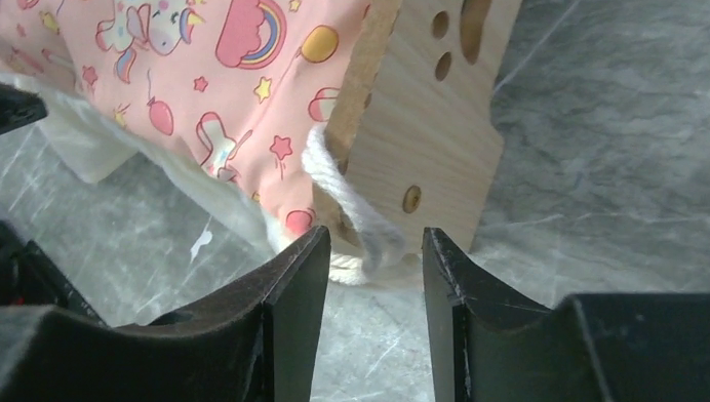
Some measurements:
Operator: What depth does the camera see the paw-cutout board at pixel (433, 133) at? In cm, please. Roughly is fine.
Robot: 18 centimeters.
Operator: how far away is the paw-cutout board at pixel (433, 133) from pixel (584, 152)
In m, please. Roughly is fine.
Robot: Estimated: 0.11 meters.
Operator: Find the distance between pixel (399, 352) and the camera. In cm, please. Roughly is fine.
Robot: Looks like 28 centimeters.
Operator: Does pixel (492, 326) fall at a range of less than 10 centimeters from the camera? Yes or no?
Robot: yes
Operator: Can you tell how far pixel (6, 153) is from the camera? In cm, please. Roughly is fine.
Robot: Maybe 61 centimeters.
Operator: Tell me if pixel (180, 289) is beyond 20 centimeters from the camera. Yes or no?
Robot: yes
